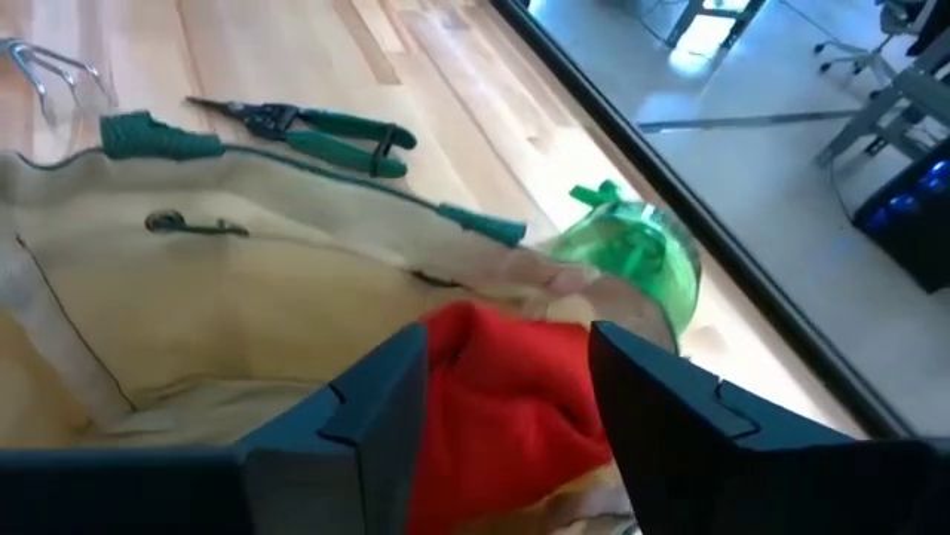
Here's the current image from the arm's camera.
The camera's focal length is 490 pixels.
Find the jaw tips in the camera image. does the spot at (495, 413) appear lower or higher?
Lower.

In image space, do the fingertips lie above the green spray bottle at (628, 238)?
No.

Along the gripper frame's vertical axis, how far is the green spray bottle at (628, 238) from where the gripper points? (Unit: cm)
Down 2.5 cm.

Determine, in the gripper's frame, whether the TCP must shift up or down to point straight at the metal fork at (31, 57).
Up.

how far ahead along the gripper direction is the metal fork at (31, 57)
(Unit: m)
0.259 m.

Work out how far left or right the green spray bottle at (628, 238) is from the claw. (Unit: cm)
Right 7.5 cm.

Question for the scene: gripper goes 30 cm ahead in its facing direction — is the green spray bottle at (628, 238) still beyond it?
No.

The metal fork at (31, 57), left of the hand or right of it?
Left.

